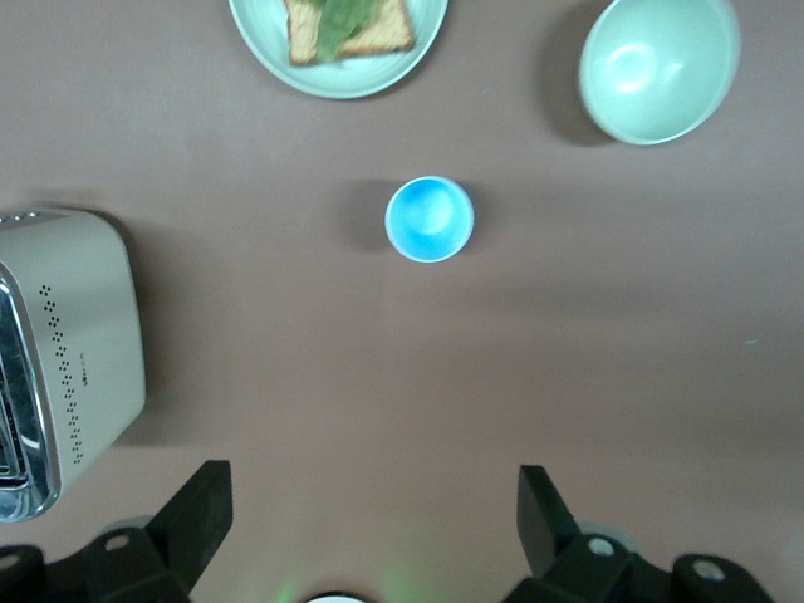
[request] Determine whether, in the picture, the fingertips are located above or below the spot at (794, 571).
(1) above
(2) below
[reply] 1
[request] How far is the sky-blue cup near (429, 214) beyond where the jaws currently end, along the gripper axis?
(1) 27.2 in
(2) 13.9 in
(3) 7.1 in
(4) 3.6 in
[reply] 2
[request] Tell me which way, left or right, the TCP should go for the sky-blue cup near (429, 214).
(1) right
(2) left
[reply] 1
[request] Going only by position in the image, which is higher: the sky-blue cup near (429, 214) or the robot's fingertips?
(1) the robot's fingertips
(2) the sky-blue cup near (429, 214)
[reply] 2
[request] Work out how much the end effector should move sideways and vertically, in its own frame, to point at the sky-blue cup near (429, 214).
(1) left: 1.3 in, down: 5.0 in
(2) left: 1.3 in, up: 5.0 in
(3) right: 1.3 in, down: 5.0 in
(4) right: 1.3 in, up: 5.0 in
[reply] 4
